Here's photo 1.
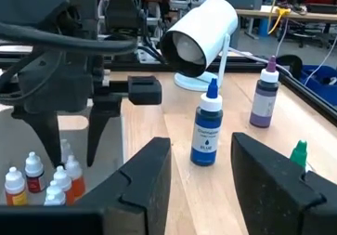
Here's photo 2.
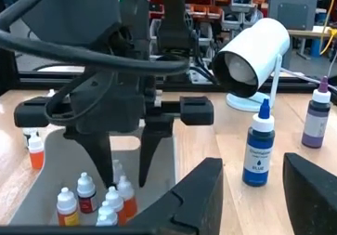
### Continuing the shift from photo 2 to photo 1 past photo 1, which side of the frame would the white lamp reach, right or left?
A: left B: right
A

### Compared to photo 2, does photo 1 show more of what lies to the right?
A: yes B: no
A

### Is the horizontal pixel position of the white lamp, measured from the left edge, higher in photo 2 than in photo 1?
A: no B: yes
B

